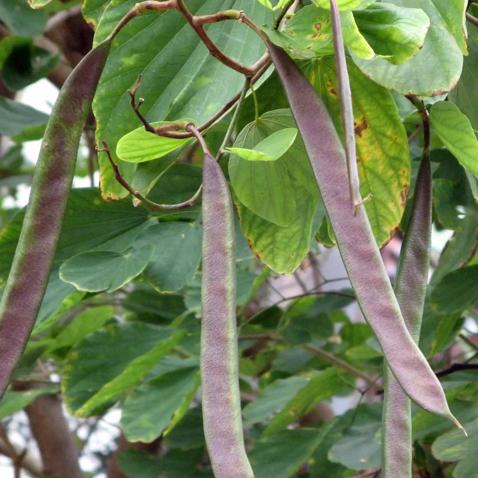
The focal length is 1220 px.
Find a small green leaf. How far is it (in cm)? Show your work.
Location: (105, 269)
Endpoints: (60, 277), (151, 257)
Span in the image = √((151 - 60)² + (277 - 257)²) = 93 px
Physical span ≈ 5.6 cm
Depth = focal length · physical span / span in the image = 1220 · 5.6 / 93 = 73.5 cm
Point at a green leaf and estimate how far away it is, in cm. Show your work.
Location: (371, 143)
Endpoints: (331, 57), (398, 226)
Span in the image = √((398 - 331)² + (226 - 57)²) = 182 px
Physical span ≈ 8.7 cm
Depth = focal length · physical span / span in the image = 1220 · 8.7 / 182 = 58.3 cm
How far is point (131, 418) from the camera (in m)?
0.907
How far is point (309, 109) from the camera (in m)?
0.507
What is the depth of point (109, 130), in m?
0.612
